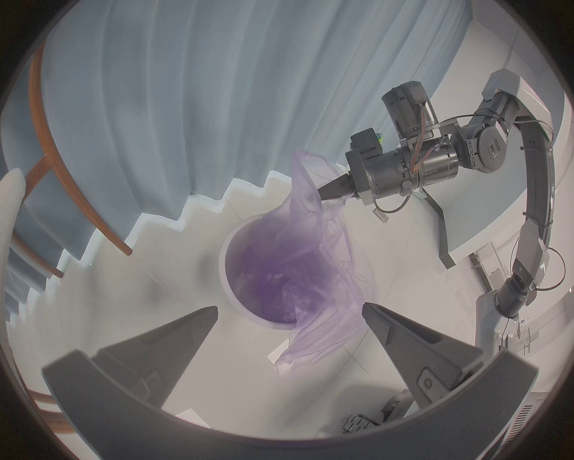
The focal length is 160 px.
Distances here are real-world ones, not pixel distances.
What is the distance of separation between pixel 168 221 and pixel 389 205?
138.8 centimetres

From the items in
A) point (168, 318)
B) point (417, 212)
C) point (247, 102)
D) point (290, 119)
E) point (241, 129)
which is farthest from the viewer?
point (417, 212)

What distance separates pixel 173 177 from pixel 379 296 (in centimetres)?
87.1

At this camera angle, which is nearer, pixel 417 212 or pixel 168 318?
pixel 168 318

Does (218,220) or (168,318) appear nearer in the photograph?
(168,318)

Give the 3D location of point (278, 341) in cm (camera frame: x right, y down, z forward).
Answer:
(-2.5, 32.0, 39.0)

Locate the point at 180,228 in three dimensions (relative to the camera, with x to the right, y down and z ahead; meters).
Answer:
(-0.375, -0.006, 0.479)

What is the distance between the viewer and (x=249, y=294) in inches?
16.83

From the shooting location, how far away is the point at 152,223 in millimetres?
446

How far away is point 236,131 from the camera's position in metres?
0.450

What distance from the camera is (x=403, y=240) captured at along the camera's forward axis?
2.862ft

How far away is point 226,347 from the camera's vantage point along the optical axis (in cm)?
33.7

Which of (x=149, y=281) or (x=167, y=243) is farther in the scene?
(x=167, y=243)

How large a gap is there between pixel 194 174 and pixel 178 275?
331 mm

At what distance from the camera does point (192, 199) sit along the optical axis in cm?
55.9

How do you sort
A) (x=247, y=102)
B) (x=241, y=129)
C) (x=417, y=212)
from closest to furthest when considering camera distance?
1. (x=247, y=102)
2. (x=241, y=129)
3. (x=417, y=212)

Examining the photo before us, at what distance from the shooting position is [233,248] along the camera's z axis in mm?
295

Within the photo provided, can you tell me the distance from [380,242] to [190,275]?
888mm

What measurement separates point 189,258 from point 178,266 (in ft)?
0.142

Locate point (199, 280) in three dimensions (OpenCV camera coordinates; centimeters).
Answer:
(-26.1, 15.1, 41.4)

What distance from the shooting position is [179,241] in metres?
0.455

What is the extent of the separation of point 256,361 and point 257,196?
611 millimetres

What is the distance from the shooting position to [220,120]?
12.76 inches
